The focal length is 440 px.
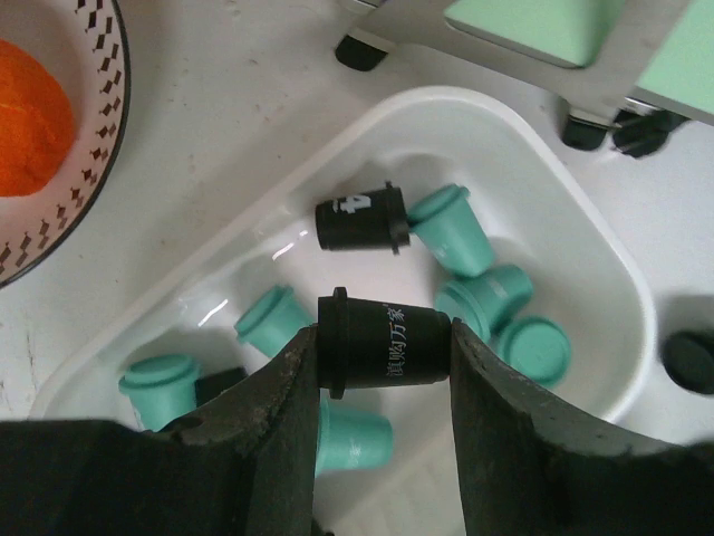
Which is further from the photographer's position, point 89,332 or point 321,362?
point 89,332

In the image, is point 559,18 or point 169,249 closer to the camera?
point 559,18

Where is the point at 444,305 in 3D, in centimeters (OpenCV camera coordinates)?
(4.3, 1.8, 21.8)

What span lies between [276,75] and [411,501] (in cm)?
23.0

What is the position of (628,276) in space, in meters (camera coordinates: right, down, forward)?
(0.113, 0.003, 0.180)

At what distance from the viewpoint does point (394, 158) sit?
23.4 centimetres

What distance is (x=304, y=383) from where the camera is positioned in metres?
0.107

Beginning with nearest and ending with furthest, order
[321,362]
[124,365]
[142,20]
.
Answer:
[321,362]
[124,365]
[142,20]

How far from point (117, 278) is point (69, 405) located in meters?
0.071

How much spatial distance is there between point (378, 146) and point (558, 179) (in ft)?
0.288

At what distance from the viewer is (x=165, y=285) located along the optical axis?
0.166 metres

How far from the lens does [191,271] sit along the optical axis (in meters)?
0.166

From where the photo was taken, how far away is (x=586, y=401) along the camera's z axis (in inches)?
7.47

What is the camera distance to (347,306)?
0.130 meters

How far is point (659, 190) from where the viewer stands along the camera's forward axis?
0.248m

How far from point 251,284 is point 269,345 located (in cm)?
3.8

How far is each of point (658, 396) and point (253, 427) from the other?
10.40 inches

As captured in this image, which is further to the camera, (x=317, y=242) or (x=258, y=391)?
(x=317, y=242)

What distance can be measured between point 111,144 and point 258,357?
121mm

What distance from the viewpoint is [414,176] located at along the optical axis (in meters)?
0.235

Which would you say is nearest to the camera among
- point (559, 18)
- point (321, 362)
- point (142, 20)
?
point (321, 362)

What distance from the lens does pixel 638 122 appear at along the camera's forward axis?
22.5 centimetres

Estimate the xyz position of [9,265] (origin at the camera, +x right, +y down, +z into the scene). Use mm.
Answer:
(-154, -2, 191)
